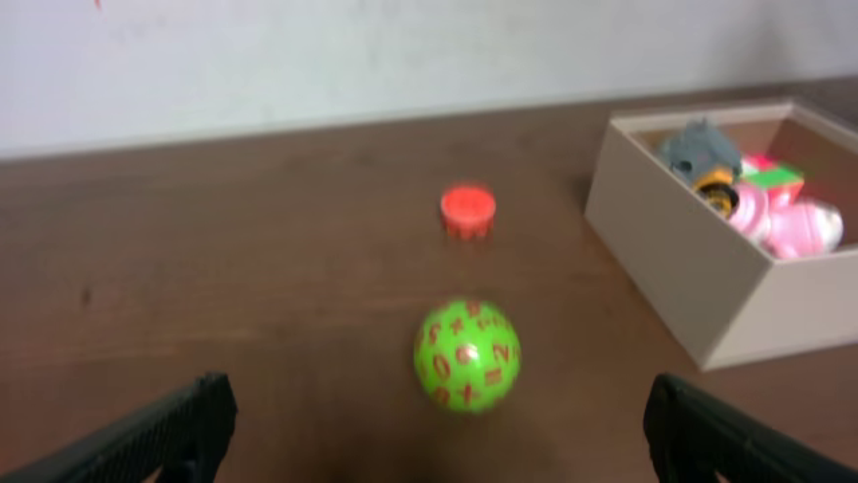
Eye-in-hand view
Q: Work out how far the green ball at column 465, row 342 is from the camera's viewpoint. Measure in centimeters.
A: 24.0 centimeters
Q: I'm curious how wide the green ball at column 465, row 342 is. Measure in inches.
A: 2.4 inches
